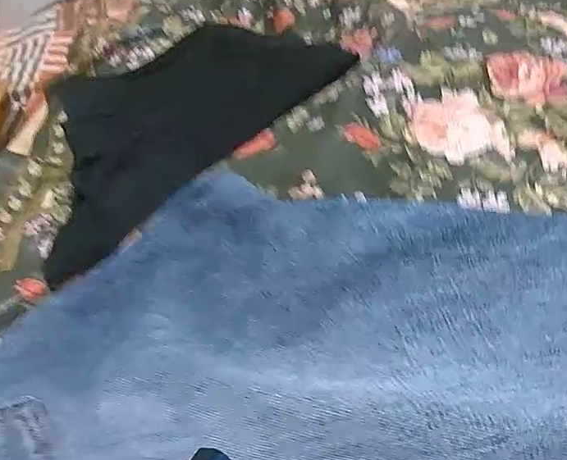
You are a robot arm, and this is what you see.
Who's farther from the camera here, the floral bedspread at (473, 58) or the spot at (75, 127)? Reply in plain English.
Between the floral bedspread at (473, 58) and the spot at (75, 127), the greater distance from the camera belongs to the spot at (75, 127).

Can you tell if the spot at (151, 55) is more than 80 centimeters away from the camera? Answer yes or no.
no

Is the spot at (482, 428) located more distant from the camera compared to the spot at (198, 283)? Answer yes or no.
no

Depth check: which is nearer the camera, the spot at (163, 382) or the spot at (341, 195)? Reply in plain English.
In the comparison between the spot at (163, 382) and the spot at (341, 195), the closer to the camera is the spot at (163, 382).

Give the depth of the spot at (519, 174) relative to the camera. (Unit: centimetres) Round it. Reply in plain English.
Measured from the camera, the spot at (519, 174) is 24 centimeters away.

For the log: distance between the spot at (75, 127) and the floral bedspread at (473, 58) in centimetres? Round it. Reply in plain English.
Going straight from the spot at (75, 127) to the floral bedspread at (473, 58) covers 33 centimeters.

